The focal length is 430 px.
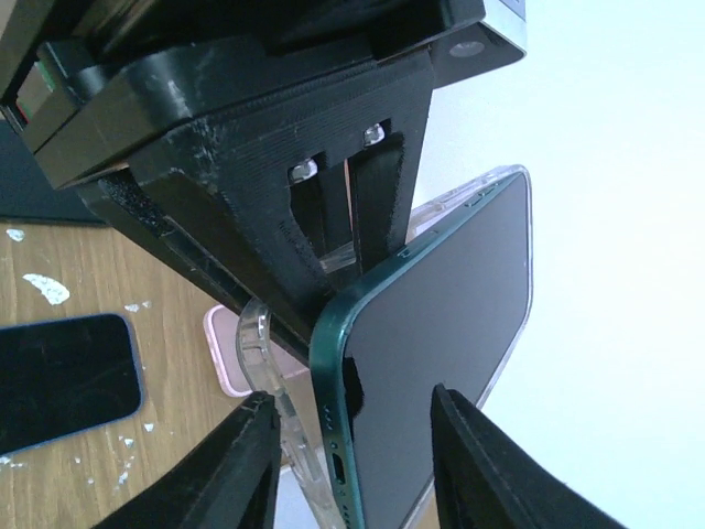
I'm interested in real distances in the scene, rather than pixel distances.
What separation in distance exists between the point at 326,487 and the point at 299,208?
0.072 meters

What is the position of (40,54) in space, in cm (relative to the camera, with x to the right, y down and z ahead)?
(-4.8, -3.3, 6.6)

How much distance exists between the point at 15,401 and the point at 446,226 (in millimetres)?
266

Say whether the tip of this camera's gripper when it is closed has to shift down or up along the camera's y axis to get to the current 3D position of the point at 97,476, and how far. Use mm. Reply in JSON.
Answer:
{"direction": "down", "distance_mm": 98}

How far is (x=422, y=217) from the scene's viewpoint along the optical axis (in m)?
0.132

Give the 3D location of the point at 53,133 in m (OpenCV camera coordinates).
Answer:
(-0.056, -0.024, 0.079)

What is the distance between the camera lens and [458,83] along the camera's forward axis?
1.903 ft

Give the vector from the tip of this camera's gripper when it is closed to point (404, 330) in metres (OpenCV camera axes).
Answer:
(0.011, -0.018, 0.002)

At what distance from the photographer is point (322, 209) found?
11.9 centimetres

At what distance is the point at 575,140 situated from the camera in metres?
0.483

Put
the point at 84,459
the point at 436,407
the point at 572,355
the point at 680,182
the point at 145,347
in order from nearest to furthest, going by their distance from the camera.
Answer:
the point at 436,407, the point at 84,459, the point at 145,347, the point at 680,182, the point at 572,355

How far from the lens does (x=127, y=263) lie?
1.039ft

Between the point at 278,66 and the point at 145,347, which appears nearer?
the point at 278,66

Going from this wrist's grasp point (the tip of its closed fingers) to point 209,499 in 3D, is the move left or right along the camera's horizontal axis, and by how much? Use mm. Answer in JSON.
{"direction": "left", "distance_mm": 19}

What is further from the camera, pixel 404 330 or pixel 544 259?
pixel 544 259

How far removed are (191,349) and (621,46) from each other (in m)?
0.517

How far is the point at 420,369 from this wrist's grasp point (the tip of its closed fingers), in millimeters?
20

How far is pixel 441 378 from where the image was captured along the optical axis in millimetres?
119

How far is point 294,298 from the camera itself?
82 millimetres

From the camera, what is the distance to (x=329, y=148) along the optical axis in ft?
0.253

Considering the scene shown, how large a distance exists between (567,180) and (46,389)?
0.518 meters

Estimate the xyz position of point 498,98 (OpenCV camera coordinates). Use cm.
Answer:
(18.3, -21.2, 54.3)

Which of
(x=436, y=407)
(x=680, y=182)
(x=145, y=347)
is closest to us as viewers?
(x=436, y=407)

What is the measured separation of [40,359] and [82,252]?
0.253ft

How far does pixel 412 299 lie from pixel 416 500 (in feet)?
0.184

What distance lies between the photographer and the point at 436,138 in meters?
0.607

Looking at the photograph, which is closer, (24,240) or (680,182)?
(24,240)
